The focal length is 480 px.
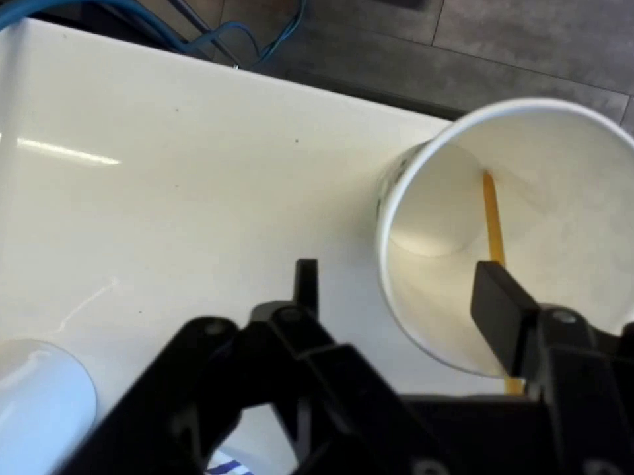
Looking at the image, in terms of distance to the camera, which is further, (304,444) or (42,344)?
(42,344)

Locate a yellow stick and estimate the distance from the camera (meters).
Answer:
[494,218], 0.245 meters

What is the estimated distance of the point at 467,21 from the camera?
104.1cm

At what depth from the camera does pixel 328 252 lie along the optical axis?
0.862 ft

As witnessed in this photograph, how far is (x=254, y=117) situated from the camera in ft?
0.812

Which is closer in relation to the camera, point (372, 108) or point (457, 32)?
point (372, 108)

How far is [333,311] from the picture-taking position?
0.885 feet

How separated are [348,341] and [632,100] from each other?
1.099m

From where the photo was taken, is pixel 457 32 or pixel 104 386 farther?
pixel 457 32

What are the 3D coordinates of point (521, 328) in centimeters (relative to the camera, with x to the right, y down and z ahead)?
(5.5, 2.5, 13.3)

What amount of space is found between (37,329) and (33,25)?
162 mm

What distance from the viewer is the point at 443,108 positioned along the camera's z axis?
107.8cm

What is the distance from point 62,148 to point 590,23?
1.135 m

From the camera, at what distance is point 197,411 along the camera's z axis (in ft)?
0.308

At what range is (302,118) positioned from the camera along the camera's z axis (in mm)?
248

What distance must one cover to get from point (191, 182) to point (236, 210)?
28 millimetres

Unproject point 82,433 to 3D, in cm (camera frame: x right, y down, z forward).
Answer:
(-12.9, 10.8, 26.4)

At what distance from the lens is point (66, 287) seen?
0.266 metres
